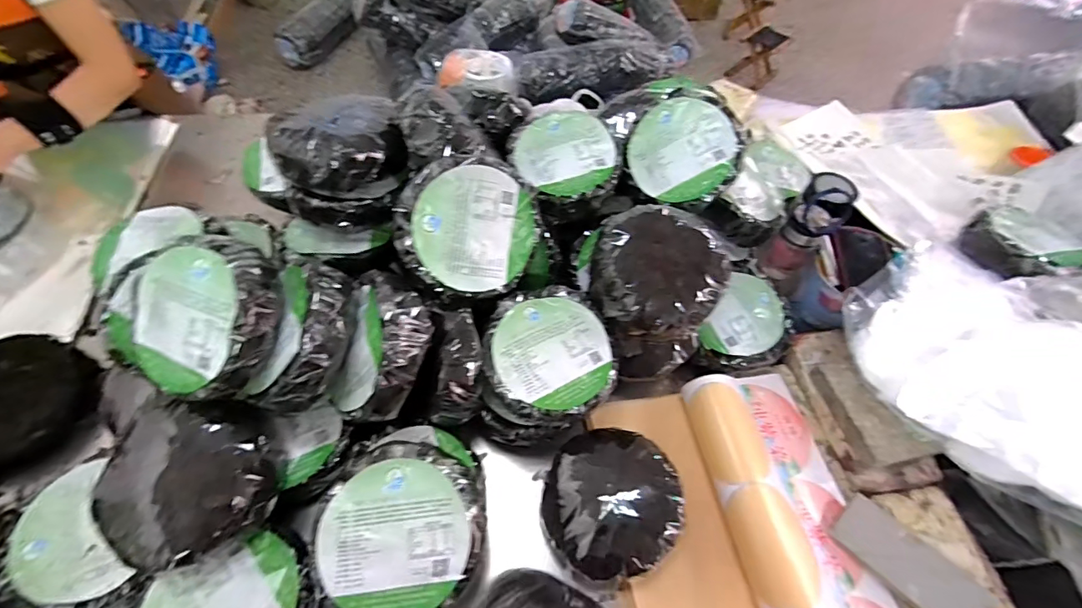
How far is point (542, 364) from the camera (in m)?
0.59
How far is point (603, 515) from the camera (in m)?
0.56
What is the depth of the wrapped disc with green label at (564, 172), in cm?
73.8
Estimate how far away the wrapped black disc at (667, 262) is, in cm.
62.1
